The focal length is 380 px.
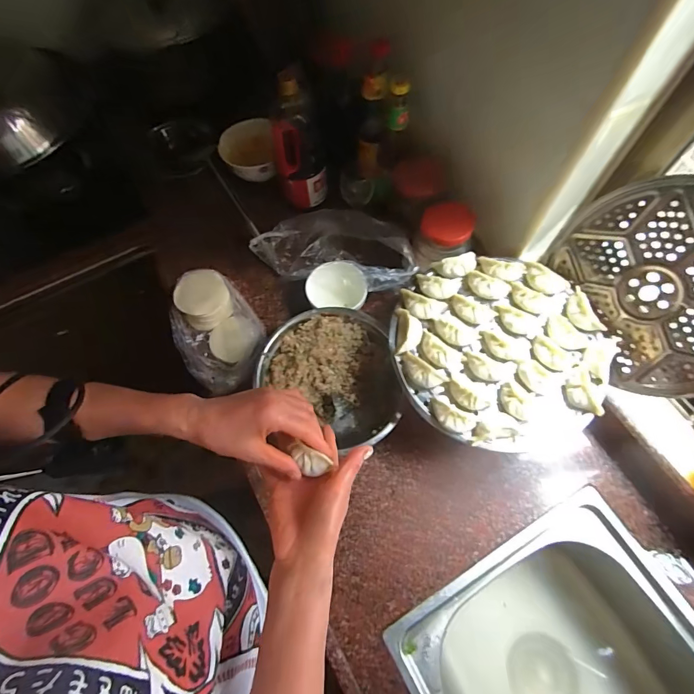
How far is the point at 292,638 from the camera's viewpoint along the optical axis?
13.18 inches

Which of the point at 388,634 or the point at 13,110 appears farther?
the point at 13,110

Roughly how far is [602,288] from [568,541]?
1.255ft

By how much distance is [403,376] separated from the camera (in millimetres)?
565

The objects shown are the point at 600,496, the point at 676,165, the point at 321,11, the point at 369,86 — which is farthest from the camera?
the point at 321,11

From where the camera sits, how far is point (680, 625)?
0.525m

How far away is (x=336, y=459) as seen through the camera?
0.427 metres

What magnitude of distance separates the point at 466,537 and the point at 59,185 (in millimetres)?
1072

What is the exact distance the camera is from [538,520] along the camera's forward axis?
584 millimetres

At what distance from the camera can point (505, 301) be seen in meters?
0.601

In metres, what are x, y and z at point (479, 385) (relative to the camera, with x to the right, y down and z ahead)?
(0.193, 0.056, 0.561)

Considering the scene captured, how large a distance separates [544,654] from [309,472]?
1.941ft

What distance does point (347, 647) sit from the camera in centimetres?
52.4

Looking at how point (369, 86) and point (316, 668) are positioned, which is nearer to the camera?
point (316, 668)

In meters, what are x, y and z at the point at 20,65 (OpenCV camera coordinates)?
(-0.661, -0.569, 0.779)

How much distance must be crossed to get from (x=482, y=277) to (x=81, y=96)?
910 mm

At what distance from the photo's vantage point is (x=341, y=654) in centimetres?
52.1

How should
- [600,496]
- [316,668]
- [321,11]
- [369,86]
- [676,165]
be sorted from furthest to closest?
[321,11], [369,86], [600,496], [676,165], [316,668]

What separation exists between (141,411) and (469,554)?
0.488 m

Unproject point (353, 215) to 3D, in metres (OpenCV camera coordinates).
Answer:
(0.013, -0.244, 0.715)

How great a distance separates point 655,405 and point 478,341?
298mm

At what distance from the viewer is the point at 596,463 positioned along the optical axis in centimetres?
60.5
